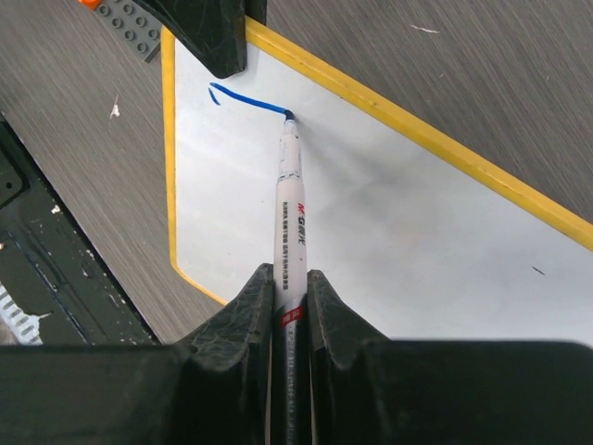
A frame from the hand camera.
the point at (x=430, y=285) z distance from camera: 0.192 m
depth of the point at (x=245, y=201): 0.216 m
measured depth of the point at (x=331, y=89): 0.135 m
measured depth of the point at (x=346, y=184): 0.167 m
true distance the point at (x=331, y=89) to the point at (x=430, y=285): 0.108 m
est. distance the point at (x=245, y=201) to the point at (x=346, y=184): 0.069 m
camera range to the point at (x=248, y=158): 0.185 m
